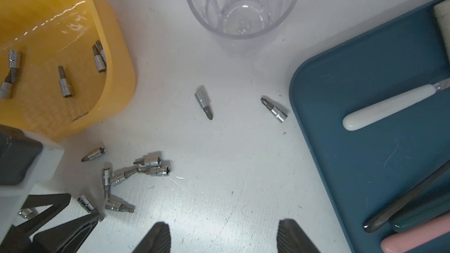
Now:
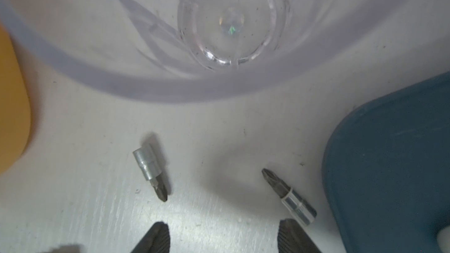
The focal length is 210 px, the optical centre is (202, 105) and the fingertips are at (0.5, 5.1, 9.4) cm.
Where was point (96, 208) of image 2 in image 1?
[171, 129]
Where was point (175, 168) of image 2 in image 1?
[214, 103]
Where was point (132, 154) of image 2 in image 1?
[193, 96]
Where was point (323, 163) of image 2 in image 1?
[289, 92]
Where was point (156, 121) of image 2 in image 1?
[205, 79]
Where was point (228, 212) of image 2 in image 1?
[244, 122]
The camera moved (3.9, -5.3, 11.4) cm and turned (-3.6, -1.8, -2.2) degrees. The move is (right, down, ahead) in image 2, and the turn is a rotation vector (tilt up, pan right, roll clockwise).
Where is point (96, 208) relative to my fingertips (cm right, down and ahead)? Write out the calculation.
Match in image 1: (171, 129)
Lens distortion: small
Without the rotation = (171, 129) rotated by (3.6, 1.8, 2.2) degrees = (177, 115)
Shift in y = 115 - 208 = -93 px
Pixels from centre = 115 - 105 = 10 px
Depth = (focal length · move down - pixels from centre · move ahead) / shift = (210 · (-5.3) - 10 · 11.4) / (-93) = (-1113 - 114) / (-93) = -1227 / (-93) = 13.2 cm
Right of the camera ≈ -6.8 cm
Down from the camera ≈ 6.0 cm
Offset = (right, down, depth) - fingertips = (-6.8, 6.0, 13.2) - (0.5, 5.1, 9.4) = (-7.3, 0.9, 3.8) cm
Would closing now pinch that exact spot? no
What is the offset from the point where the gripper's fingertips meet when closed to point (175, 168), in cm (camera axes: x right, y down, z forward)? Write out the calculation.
Match in image 1: (214, 103)
Lens distortion: small
Without the rotation = (214, 103) rotated by (3.6, 1.8, 2.2) degrees = (221, 90)
Shift in y = 90 - 168 = -78 px
Pixels from centre = 90 - 105 = -15 px
Depth = (focal length · move down - pixels from centre · move ahead) / shift = (210 · (-5.3) - (-15) · 11.4) / (-78) = (-1113 - (-171)) / (-78) = -942 / (-78) = 12.1 cm
Right of the camera ≈ -1.5 cm
Down from the camera ≈ 3.4 cm
Offset = (right, down, depth) - fingertips = (-1.5, 3.4, 12.1) - (0.5, 5.1, 9.4) = (-2.0, -1.7, 2.7) cm
Would closing now pinch that exact spot? no
